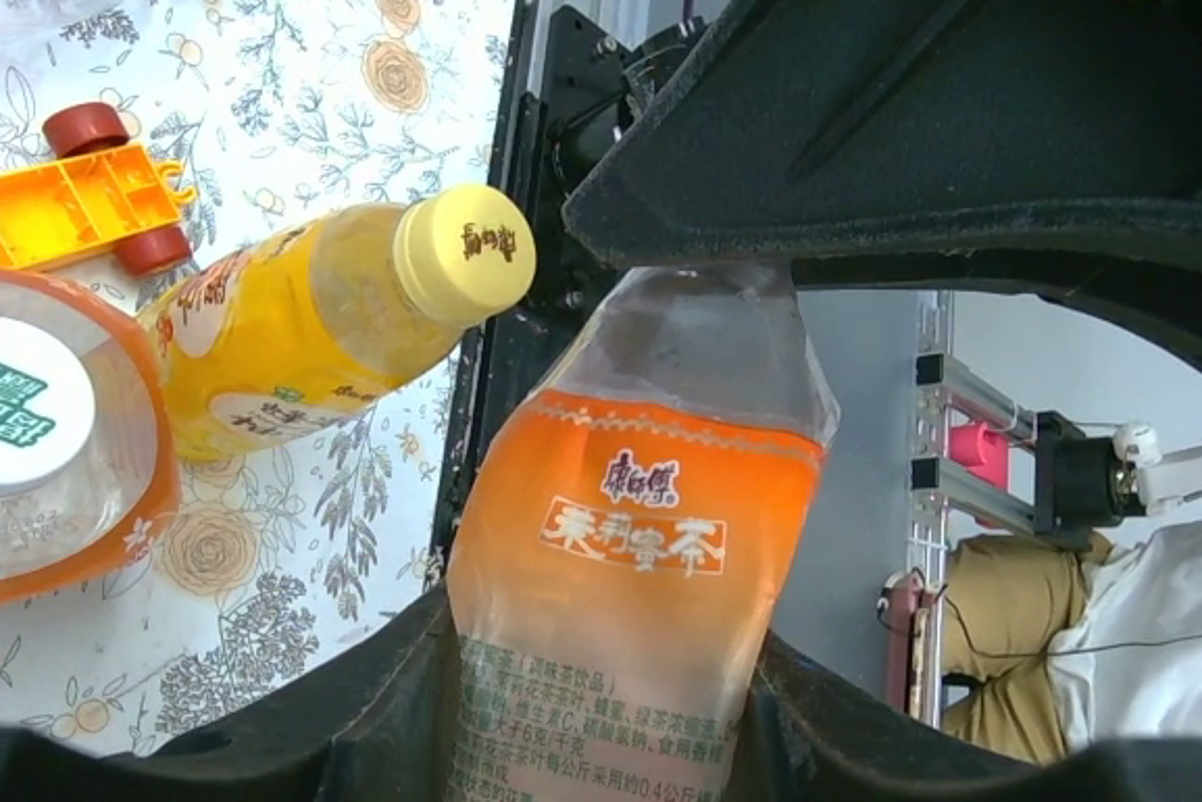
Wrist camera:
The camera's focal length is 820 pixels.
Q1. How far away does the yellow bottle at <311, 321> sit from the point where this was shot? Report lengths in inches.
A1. 8.3 inches, roughly.

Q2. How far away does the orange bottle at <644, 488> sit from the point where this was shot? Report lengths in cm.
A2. It's about 10.9 centimetres away.

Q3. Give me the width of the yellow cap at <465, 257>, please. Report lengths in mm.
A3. About 33 millimetres, judging by the image.

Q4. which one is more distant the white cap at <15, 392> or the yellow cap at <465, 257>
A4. The yellow cap is the farther one.

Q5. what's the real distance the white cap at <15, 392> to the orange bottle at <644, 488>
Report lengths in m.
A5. Around 0.111 metres.

